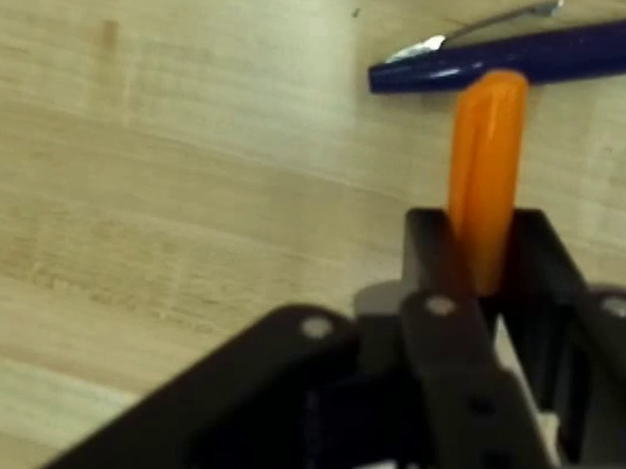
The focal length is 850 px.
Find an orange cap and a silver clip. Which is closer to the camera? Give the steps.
Orange cap: at (491, 104), depth ≈ 14.8 cm
Silver clip: at (547, 8), depth ≈ 19.3 cm
Comparison: 14.8 < 19.3
Closer to the camera: orange cap
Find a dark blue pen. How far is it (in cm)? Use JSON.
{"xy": [604, 49], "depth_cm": 18.4}
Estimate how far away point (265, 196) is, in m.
0.218
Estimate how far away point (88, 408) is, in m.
0.249
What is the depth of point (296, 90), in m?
0.208
